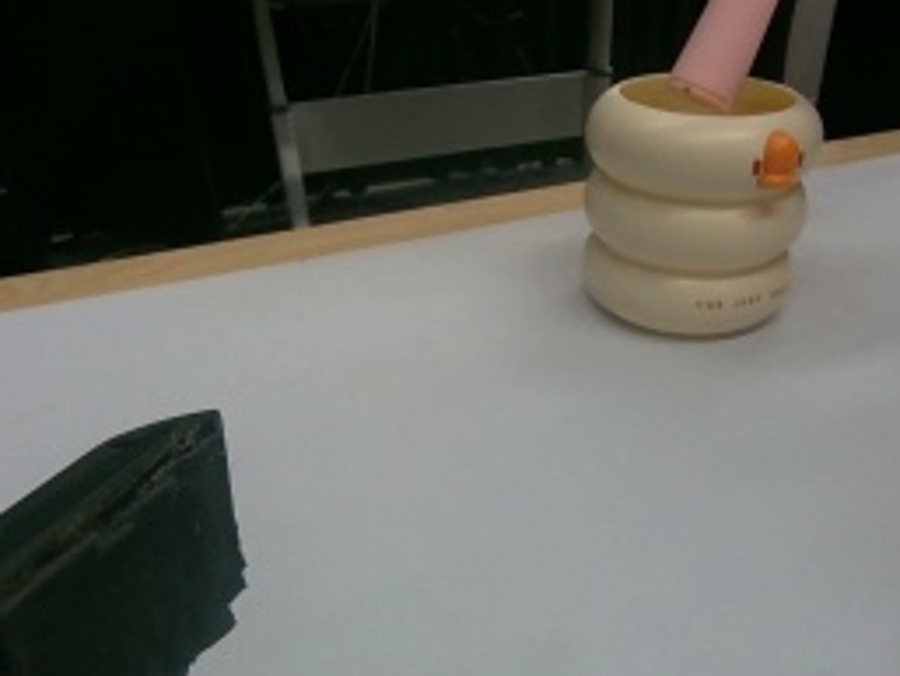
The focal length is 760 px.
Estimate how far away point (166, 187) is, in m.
1.62
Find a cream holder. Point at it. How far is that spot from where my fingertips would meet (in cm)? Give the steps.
Where the fingertips would meet: at (600, 468), depth ≈ 11.4 cm
Cream holder: at (698, 208), depth ≈ 32.0 cm
Ahead = object depth − fingertip depth = 32.0 − 11.4 = 20.6 cm
Right of the fingertips ≈ 5.9 cm
Down from the fingertips ≈ -9.6 cm
Straight-line distance = √(ahead² + right² + down²) = √(20.6² + 5.9² + (-9.6)²) = 23.5 cm
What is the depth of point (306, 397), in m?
0.32
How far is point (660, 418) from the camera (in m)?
0.31
